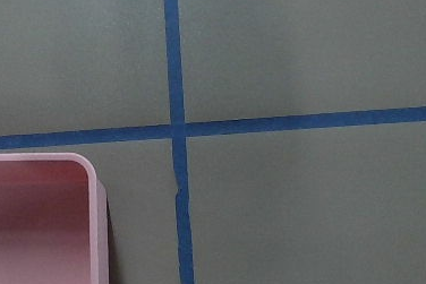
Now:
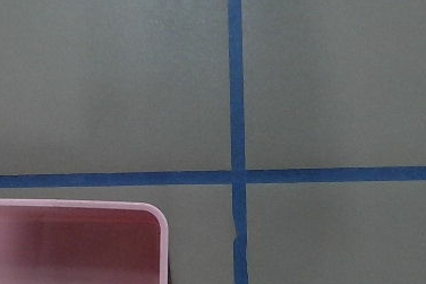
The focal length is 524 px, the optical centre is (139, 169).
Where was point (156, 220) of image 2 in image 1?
[84, 169]
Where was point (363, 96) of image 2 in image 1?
[300, 43]
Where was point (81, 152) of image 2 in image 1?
[15, 112]
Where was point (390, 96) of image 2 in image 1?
[327, 42]
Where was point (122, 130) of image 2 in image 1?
[58, 88]
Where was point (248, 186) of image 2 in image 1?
[188, 139]
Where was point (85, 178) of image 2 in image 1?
[21, 139]
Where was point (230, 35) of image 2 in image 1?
out of view
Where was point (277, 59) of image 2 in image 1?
[213, 8]
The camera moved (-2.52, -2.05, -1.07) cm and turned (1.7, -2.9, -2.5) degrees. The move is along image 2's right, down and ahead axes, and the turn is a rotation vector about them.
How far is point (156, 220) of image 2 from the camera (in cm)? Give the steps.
Match in image 1: (84, 169)
Lens distortion: small
Without the rotation = (84, 169) rotated by (-1.7, 2.9, 2.5) degrees = (110, 183)
Shift in x = 110 - 156 = -46 px
Pixels from centre = 110 - 139 = -29 px
Depth = (focal length · move right - pixels from centre · move ahead) / shift = (524 · (-2.52) - (-29) · (-1.07)) / (-46) = (-1320.48 - 31.03) / (-46) = -1351.51 / (-46) = 29.4 cm
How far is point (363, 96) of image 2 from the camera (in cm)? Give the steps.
Match in image 1: (300, 43)
Lens distortion: small
Without the rotation = (300, 43) rotated by (-1.7, 2.9, 2.5) degrees = (333, 65)
Shift in y = 65 - 96 = -31 px
Pixels from centre = 65 - 169 = -104 px
Depth = (focal length · move down - pixels from centre · move ahead) / shift = (524 · (-2.05) - (-104) · (-1.07)) / (-31) = (-1074.2 - 111.28) / (-31) = -1185.48 / (-31) = 38.2 cm
